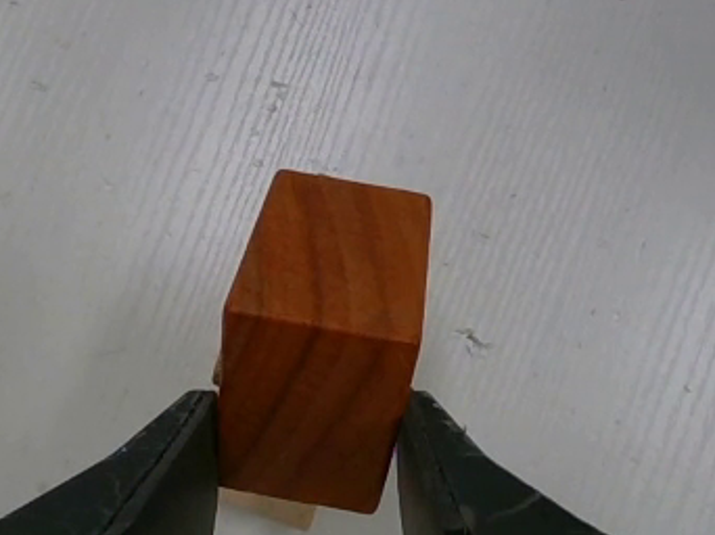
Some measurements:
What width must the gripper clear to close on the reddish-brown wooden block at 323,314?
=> 3.0 cm
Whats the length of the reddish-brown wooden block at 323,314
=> 5.7 cm
